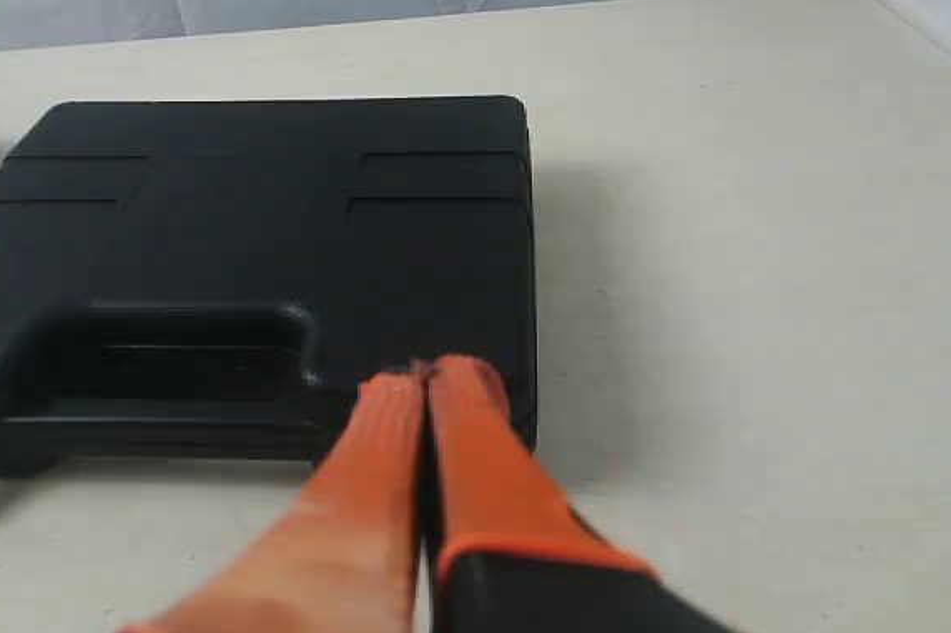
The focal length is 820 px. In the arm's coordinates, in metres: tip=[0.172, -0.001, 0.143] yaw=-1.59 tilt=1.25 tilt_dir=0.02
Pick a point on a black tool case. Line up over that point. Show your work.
Black tool case: pixel (251, 241)
Where the gripper would land: below the image
Offset right in the image ≈ -0.084 m
Offset up in the image ≈ 0.181 m
Image right, in the arm's axes = (cos(yaw), sin(yaw)) = (cos(-1.59), sin(-1.59)) = (-0.019, -1.000)
Image up, in the arm's axes = (-sin(yaw), cos(yaw)) = (1.000, -0.019)
Move = offset right × image right + offset up × image up = -0.084 × (-0.019, -1.000) + 0.181 × (1.000, -0.019) = (0.183, 0.081) m
Target = tip + move = (0.172, -0.001) + (0.183, 0.081) = (0.355, 0.080) m
Length of the move = √(0.183² + 0.081²) = 0.200 m
Lined up to begin with (within 0.02 m)? 0.200 ≥ 0.02, so no
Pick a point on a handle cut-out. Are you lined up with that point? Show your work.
Handle cut-out: pixel (192, 349)
Where the gripper would land: below the image
Offset right in the image ≈ -0.108 m
Offset up in the image ≈ 0.147 m
Image right, in the arm's axes = (cos(yaw), sin(yaw)) = (cos(-1.59), sin(-1.59)) = (-0.019, -1.000)
Image up, in the arm's axes = (-sin(yaw), cos(yaw)) = (1.000, -0.019)
Move = offset right × image right + offset up × image up = -0.108 × (-0.019, -1.000) + 0.147 × (1.000, -0.019) = (0.149, 0.105) m
Target = tip + move = (0.172, -0.001) + (0.149, 0.105) = (0.321, 0.104) m
Length of the move = √(0.149² + 0.105²) = 0.182 m
Lined up (within 0.02 m)? 0.182 ≥ 0.02, so no
